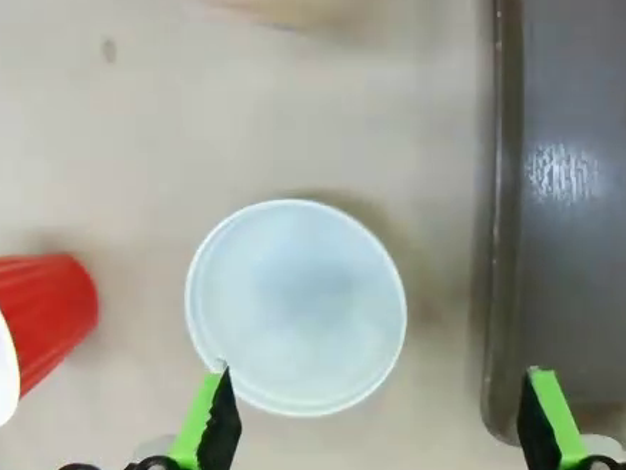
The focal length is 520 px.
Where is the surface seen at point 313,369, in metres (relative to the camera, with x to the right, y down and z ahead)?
(0.000, 0.081, 0.306)

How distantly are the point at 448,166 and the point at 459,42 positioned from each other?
6.8 centimetres

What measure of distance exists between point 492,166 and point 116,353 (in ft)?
0.893

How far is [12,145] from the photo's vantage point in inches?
13.08

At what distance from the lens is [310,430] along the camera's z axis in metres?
0.315

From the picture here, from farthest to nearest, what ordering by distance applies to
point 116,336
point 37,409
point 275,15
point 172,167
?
point 37,409 > point 116,336 > point 172,167 > point 275,15

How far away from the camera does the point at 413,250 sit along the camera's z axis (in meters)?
0.281

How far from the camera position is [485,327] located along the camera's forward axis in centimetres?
27.9

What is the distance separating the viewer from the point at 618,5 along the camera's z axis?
0.754 feet

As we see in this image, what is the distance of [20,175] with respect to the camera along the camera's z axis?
334 mm

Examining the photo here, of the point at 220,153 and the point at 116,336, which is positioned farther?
the point at 116,336

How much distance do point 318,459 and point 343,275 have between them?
0.128 m

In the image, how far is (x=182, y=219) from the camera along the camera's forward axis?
309 mm

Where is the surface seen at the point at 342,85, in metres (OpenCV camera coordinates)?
(0.015, -0.082, 0.275)

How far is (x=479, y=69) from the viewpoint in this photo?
256 mm

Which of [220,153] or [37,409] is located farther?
[37,409]

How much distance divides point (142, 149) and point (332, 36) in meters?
0.134

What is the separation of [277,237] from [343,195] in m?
0.044

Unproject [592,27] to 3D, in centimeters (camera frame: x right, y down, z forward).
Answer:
(14.8, -11.4, 23.6)

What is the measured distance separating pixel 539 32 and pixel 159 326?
11.38 inches

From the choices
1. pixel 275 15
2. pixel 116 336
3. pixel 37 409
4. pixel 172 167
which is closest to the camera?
pixel 275 15

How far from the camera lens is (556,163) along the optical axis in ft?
0.831

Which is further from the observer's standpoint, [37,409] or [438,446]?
[37,409]
